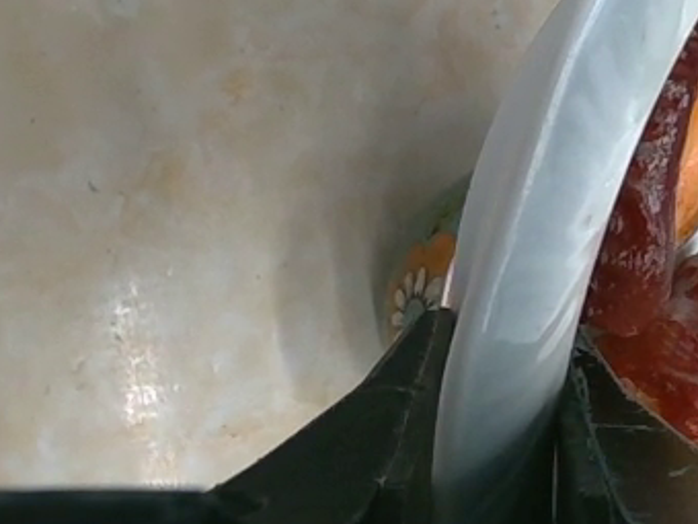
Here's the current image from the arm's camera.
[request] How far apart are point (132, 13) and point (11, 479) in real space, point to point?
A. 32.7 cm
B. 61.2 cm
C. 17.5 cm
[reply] C
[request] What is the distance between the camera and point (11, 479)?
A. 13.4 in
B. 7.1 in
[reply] A
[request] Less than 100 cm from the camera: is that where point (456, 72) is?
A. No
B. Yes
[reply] B
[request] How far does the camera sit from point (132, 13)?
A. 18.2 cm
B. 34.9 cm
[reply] B
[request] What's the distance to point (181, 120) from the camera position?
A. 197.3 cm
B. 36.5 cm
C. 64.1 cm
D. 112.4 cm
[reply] B
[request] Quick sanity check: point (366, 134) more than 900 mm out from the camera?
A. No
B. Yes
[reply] A
